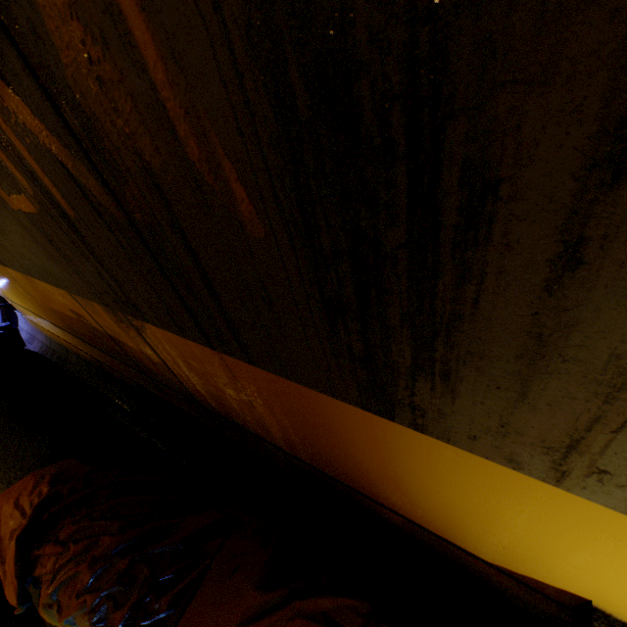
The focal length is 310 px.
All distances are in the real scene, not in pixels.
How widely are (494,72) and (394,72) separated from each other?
12 cm

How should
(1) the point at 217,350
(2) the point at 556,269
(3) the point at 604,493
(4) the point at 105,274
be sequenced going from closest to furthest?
(2) the point at 556,269 → (3) the point at 604,493 → (1) the point at 217,350 → (4) the point at 105,274

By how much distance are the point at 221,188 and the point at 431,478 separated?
4.01 ft

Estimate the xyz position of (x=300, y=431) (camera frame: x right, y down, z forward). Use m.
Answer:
(-0.07, 0.62, 1.66)

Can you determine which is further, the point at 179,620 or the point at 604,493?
the point at 179,620

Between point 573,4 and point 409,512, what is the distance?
1882 millimetres

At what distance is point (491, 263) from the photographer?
1.66 ft

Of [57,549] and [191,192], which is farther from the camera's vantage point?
[57,549]

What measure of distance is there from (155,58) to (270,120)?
261 millimetres

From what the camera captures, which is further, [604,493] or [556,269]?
[604,493]

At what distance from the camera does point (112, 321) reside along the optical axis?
2.24 meters

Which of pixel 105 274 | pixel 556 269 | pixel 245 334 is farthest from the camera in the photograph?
pixel 105 274

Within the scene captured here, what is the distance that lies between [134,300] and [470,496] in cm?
173

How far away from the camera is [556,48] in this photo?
0.32 meters

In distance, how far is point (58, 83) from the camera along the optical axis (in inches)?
30.4

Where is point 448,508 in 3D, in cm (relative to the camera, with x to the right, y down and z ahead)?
(56, 82, 131)

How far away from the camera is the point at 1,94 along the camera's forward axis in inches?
37.2

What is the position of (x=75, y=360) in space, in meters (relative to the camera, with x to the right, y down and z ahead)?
(-3.59, 0.70, 4.73)

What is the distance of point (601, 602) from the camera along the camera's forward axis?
114 centimetres

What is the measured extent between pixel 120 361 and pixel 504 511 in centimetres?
344

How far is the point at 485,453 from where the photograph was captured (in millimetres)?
885

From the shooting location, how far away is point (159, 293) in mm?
1375

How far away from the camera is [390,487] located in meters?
1.51
